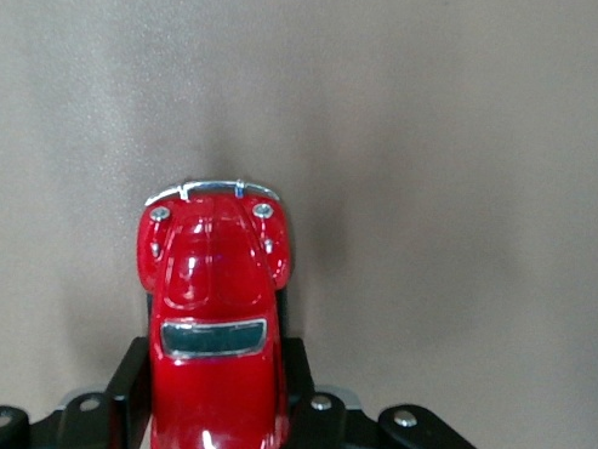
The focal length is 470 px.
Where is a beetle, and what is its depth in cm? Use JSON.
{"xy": [214, 246], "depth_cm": 13.1}
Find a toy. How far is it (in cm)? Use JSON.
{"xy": [220, 374], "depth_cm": 12.5}
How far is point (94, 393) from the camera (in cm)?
12.2
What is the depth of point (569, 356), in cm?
16.3
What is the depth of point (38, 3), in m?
0.143
